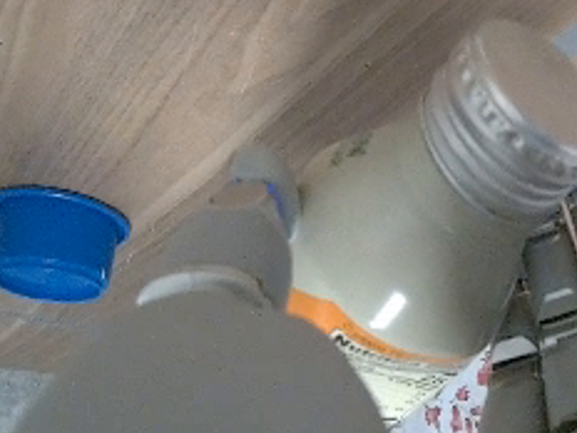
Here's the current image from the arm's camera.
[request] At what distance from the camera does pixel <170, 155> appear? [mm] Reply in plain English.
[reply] From the viewpoint of this photo, pixel <170, 155> is 370 mm away.
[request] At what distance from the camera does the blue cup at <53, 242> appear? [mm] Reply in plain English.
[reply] From the viewpoint of this photo, the blue cup at <53, 242> is 410 mm away.
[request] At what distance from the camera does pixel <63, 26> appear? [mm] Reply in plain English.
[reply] From the viewpoint of this photo, pixel <63, 26> is 291 mm away.
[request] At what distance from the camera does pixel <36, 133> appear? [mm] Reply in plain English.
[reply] From the viewpoint of this photo, pixel <36, 133> is 362 mm away.
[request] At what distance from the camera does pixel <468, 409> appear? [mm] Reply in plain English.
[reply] From the viewpoint of this photo, pixel <468, 409> is 579 mm away.
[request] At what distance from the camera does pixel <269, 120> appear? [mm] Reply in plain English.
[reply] From the viewpoint of this photo, pixel <269, 120> is 333 mm away.
